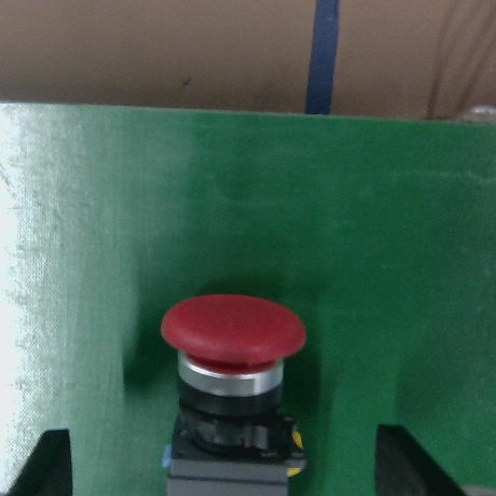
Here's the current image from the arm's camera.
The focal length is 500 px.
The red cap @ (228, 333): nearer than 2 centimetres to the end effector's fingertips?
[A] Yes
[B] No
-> B
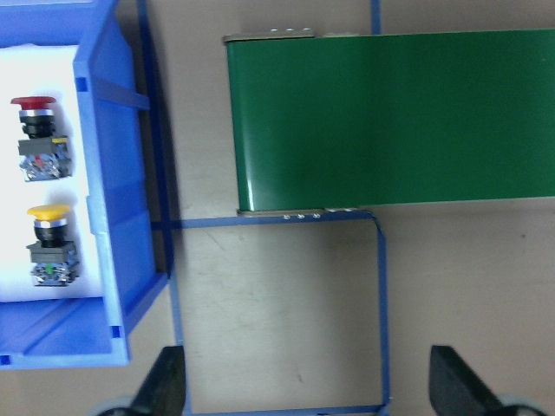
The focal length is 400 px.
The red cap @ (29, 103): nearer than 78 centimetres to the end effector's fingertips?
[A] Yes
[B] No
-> A
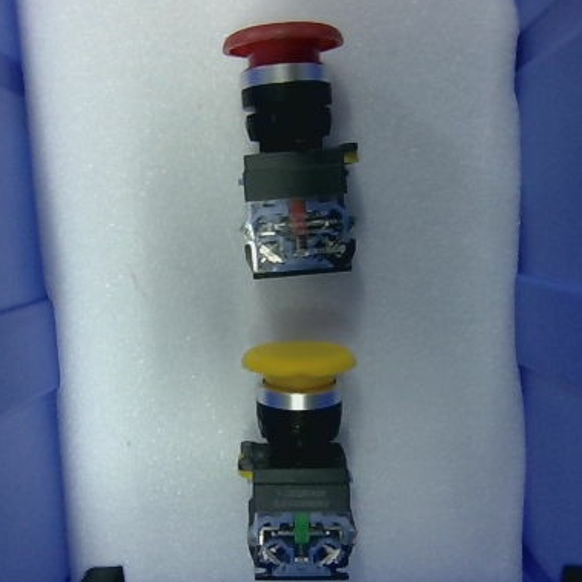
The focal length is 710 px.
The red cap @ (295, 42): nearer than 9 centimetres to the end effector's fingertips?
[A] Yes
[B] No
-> B
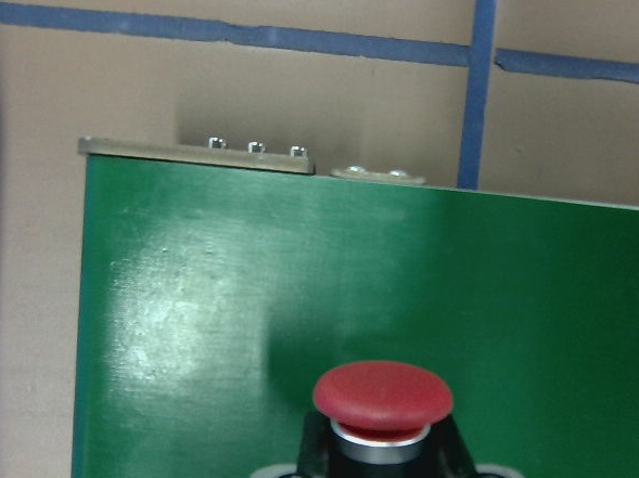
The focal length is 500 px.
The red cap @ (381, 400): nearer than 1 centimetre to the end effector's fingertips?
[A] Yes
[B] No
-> B
